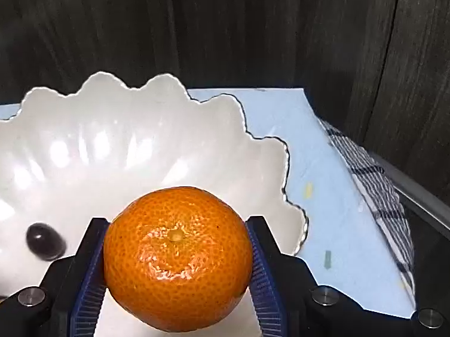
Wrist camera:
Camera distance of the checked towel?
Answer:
approx. 11.1 inches
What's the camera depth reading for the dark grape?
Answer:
approx. 9.6 inches
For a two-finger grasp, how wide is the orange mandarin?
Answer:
approx. 1.6 inches
